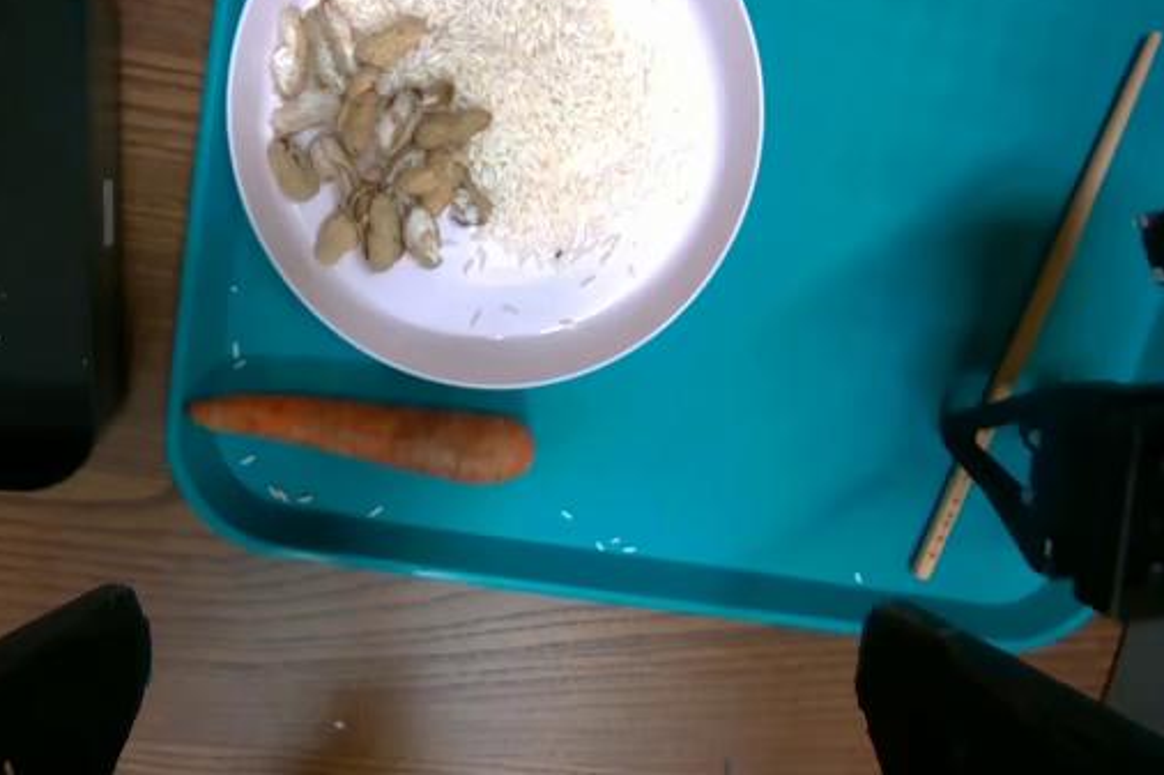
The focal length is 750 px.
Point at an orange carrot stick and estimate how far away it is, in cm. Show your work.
Pixel: (440, 442)
Edges: (191, 417), (531, 454)
Size in pixels = sqrt((531 - 191)^2 + (454 - 417)^2) = 342 px
Real size: about 12.5 cm
Distance from the camera = focal length * real size / size in pixels = 750 * 12.5 / 342 = 27.4 cm
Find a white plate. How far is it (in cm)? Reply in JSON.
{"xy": [500, 327], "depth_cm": 29.0}
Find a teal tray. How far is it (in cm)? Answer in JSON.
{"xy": [746, 461], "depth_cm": 31.7}
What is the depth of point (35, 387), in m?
0.280
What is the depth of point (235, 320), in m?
0.281
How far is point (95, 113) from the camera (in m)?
0.248
